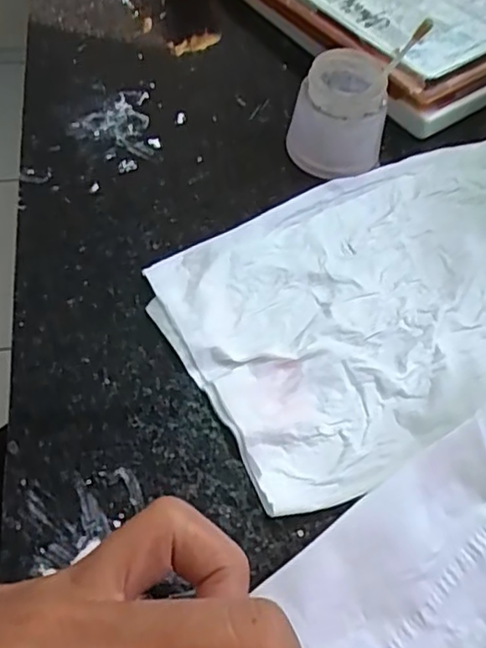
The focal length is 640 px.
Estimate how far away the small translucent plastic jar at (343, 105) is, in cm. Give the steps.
Edge pixels: (337, 48), (337, 178)
Physical span: about 5.4 cm
Span in the image = 178 - 48 = 130 px
Depth = focal length * physical span / span in the image = 640 * 5.4 / 130 = 26.6 cm
